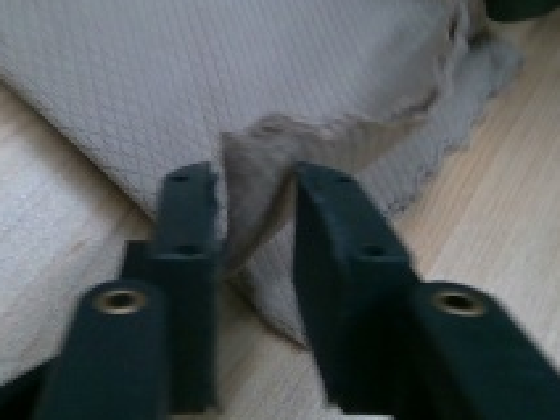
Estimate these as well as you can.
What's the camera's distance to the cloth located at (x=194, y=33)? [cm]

Depth: 15.4 cm.

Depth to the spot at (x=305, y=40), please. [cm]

It's about 16.5 cm away.

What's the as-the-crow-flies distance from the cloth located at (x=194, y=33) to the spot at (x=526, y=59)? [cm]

Around 10.7 cm, point to point.

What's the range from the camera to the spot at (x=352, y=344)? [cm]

7.5 cm from the camera.

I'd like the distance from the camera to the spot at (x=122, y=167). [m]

About 0.126 m.

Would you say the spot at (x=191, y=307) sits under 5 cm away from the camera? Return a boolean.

False

